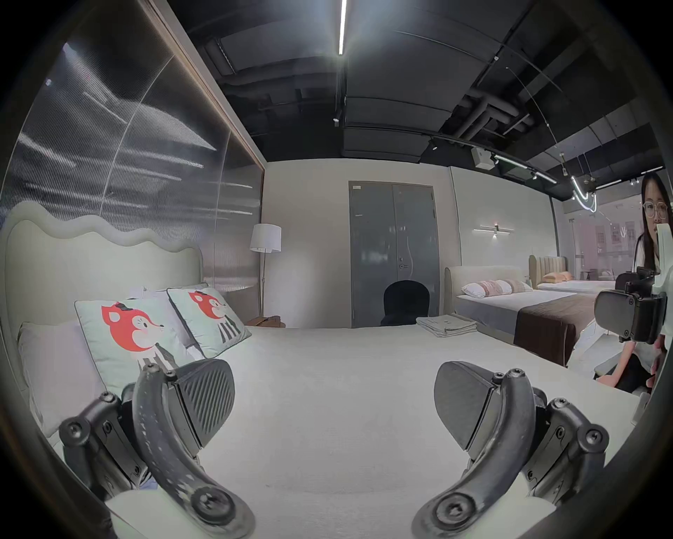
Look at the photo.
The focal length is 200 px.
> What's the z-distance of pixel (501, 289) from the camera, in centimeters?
It's 233 cm away.
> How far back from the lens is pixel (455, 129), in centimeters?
Estimated at 273 cm.
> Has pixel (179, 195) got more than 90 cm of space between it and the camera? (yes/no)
Yes.
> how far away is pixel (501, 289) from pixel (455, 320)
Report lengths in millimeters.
Around 2018 mm.
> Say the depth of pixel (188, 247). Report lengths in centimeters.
121 cm from the camera.
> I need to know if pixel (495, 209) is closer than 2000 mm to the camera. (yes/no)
No.
